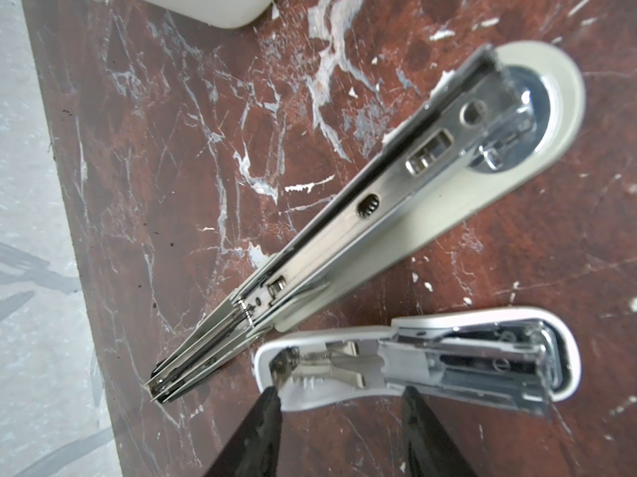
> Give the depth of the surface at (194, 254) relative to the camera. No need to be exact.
22 centimetres
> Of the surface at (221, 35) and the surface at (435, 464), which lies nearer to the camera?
the surface at (435, 464)
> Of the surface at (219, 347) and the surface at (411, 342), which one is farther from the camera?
the surface at (219, 347)
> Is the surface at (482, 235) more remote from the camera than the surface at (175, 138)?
nope
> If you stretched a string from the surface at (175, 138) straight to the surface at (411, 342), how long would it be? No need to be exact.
20 centimetres
